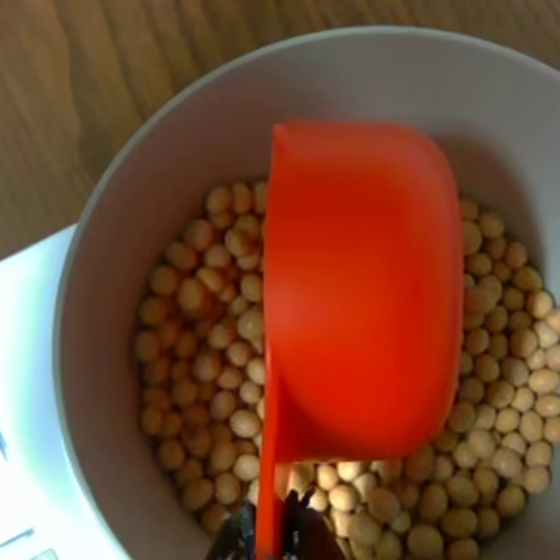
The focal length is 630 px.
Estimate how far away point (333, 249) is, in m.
0.094
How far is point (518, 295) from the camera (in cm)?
14.4
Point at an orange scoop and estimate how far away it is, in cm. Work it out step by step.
Position in the image: (364, 276)
Edge pixels: (265, 342), (458, 348)
Size in pixels = √((458 − 265)² + (348 − 342)²) = 193 px
True size ≈ 3.1 cm
Depth = focal length × true size ÷ size in pixels = 630 × 3.1 ÷ 193 = 10.1 cm
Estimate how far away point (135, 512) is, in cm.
11.7
